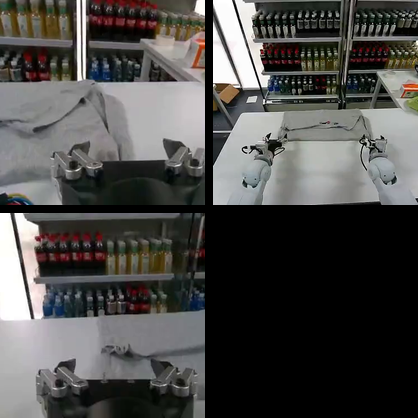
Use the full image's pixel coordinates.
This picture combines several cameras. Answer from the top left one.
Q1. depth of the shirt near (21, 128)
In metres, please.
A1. 0.300 metres

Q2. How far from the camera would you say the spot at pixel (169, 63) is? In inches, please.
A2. 27.8 inches

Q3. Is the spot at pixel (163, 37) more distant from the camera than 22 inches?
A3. yes

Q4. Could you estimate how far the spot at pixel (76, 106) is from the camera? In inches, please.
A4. 14.3 inches

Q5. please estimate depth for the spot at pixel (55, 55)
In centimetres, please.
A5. 130.8 centimetres

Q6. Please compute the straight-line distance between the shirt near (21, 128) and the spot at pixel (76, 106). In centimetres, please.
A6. 10.4 centimetres

